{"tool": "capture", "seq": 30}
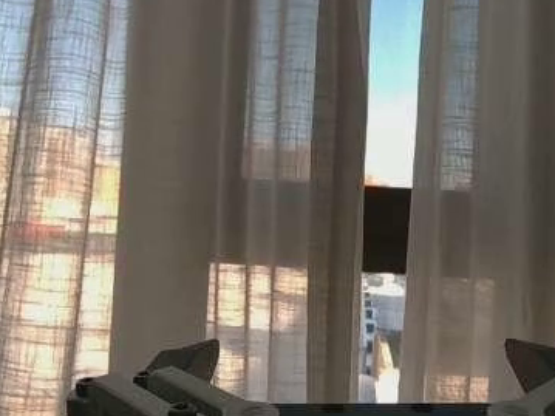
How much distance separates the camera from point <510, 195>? 1.95 m.
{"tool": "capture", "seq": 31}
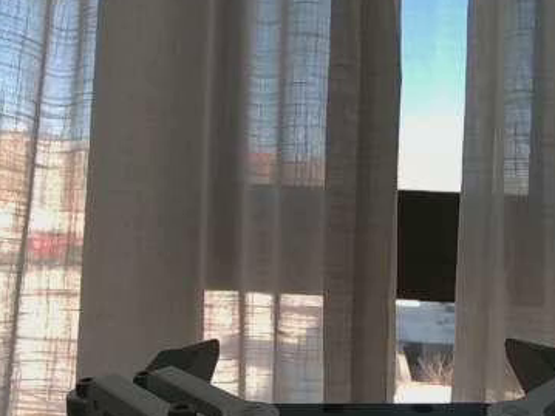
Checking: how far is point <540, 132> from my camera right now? 1.43 m.
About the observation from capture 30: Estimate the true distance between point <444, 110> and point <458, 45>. 0.25 m.
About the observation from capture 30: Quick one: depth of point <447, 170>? 2.01 m.
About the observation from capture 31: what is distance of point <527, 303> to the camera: 1.42 m.
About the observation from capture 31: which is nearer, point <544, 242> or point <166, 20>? Point <544, 242>.
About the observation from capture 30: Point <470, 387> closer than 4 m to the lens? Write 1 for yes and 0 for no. 1
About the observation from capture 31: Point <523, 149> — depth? 1.43 m.
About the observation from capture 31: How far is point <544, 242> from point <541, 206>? 0.09 m.
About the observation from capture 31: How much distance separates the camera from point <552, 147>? 1.42 m.
